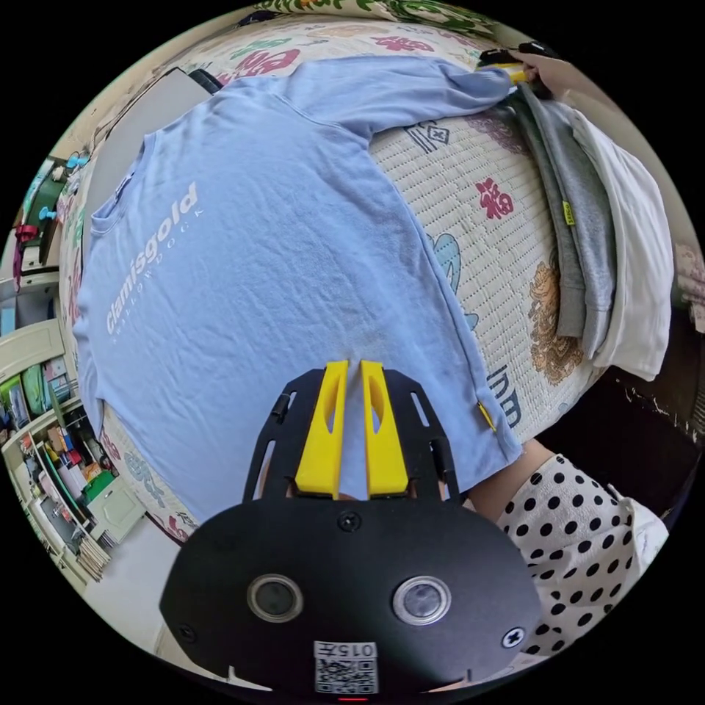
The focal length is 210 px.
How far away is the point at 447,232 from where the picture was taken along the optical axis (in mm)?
186

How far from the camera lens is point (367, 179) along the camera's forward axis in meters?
0.166

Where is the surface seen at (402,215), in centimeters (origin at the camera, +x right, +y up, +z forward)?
(4.4, 14.1, 17.2)

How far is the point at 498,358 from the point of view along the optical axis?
0.710 feet

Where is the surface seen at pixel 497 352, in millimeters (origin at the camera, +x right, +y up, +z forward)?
(170, 8, 216)

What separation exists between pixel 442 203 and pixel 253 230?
20.7 centimetres

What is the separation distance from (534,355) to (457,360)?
13.0 centimetres

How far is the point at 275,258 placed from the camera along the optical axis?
0.602 feet

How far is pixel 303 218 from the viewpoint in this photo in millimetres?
172

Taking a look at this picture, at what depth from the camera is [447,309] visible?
0.198 meters

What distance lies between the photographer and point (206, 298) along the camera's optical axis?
192mm

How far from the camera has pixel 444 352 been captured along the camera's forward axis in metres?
0.208

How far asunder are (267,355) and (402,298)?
148 mm

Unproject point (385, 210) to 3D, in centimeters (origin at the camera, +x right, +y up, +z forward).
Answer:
(2.9, 14.7, 17.2)

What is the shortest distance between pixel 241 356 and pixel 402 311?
0.174 metres

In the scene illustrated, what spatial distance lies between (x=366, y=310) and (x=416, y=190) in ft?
0.493

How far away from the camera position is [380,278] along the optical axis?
18.9cm

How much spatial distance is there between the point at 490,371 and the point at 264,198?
0.326 m
